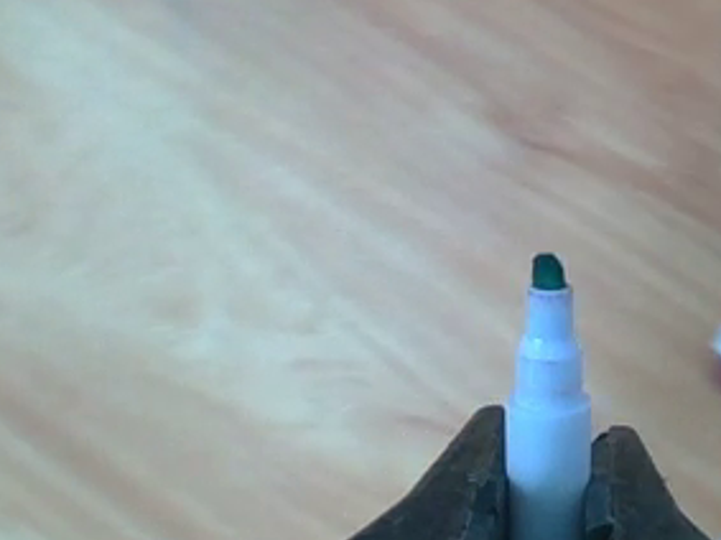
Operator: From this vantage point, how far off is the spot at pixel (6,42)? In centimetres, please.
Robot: ~29.5 centimetres
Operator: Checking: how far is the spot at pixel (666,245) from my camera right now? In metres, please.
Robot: ~0.223 metres
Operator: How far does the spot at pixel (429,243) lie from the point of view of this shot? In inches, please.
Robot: ~9.7 inches
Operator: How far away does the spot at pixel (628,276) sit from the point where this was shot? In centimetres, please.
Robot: ~22.7 centimetres
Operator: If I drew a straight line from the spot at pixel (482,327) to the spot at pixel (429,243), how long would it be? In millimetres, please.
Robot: ~22 millimetres
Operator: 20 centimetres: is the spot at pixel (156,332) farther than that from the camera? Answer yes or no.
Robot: Yes
